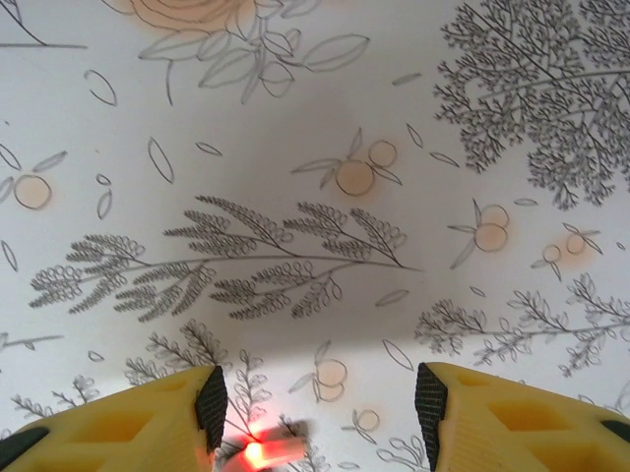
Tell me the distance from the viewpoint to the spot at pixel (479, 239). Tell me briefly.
Around 12 cm.
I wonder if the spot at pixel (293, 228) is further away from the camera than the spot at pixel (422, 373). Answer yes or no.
Yes
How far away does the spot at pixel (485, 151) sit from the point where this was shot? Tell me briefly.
About 12 cm from the camera.
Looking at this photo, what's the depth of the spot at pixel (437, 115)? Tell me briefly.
Roughly 12 cm from the viewpoint.
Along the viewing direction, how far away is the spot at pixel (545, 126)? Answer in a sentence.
It's about 12 cm away.
